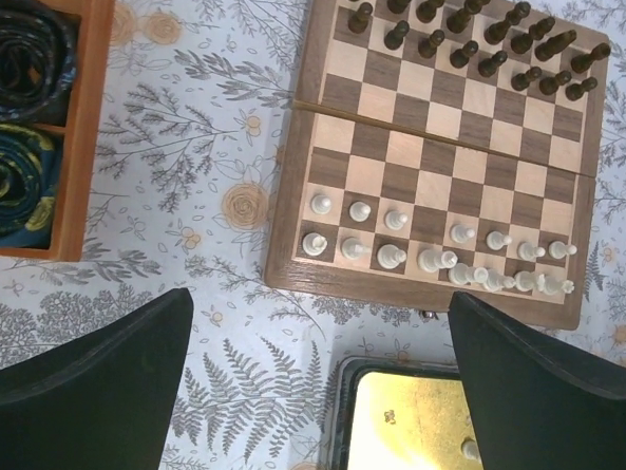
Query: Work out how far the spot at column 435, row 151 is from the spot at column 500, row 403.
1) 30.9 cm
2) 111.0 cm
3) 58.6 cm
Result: 1) 30.9 cm
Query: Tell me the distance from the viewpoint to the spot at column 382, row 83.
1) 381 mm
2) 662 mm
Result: 1) 381 mm
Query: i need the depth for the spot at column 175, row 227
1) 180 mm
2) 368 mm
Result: 2) 368 mm
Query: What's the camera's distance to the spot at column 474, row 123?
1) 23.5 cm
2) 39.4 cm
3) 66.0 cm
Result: 2) 39.4 cm
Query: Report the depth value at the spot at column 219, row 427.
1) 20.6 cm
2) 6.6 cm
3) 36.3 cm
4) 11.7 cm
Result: 3) 36.3 cm
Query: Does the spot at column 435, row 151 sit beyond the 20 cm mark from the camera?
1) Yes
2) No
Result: 1) Yes
